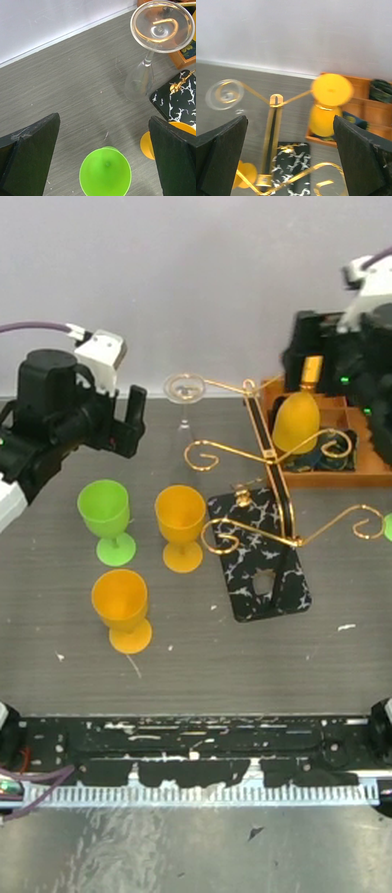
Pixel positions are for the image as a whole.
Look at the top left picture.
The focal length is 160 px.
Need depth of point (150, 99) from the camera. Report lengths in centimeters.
43.6
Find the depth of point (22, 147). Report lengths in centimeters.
8.5
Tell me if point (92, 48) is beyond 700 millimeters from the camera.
nope
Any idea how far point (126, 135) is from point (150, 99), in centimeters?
11.8
